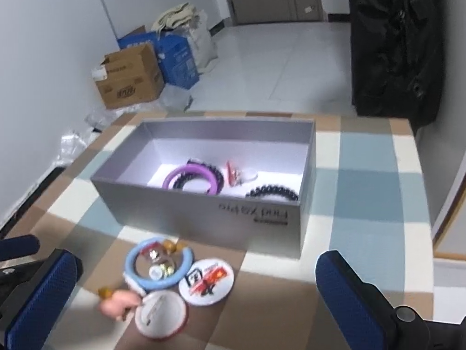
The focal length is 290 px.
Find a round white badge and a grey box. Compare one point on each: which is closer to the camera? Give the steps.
Round white badge: pixel (209, 281), depth ≈ 19.9 cm
Grey box: pixel (278, 149), depth ≈ 25.7 cm
Depths: 19.9 < 25.7
Closer: round white badge
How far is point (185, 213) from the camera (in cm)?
21.5
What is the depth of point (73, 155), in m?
1.124
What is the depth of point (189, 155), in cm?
31.1
